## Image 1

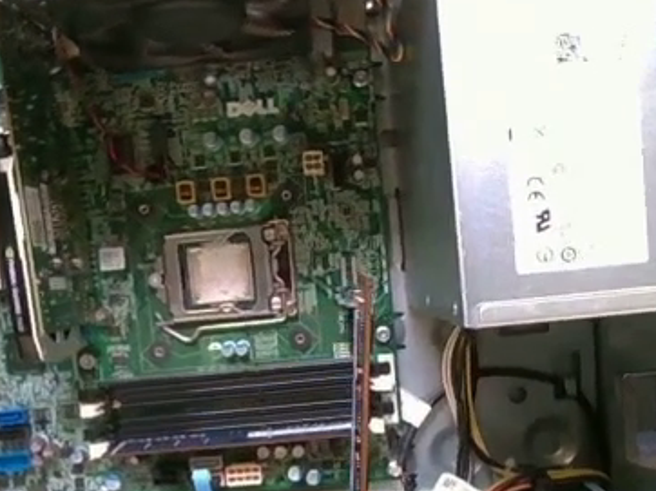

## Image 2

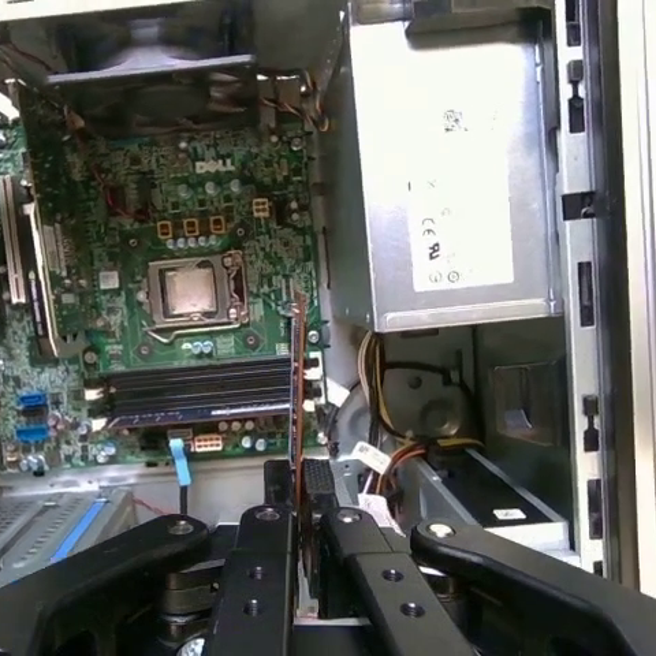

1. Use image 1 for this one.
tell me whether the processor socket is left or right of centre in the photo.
left
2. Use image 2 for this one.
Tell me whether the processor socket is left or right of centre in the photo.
left
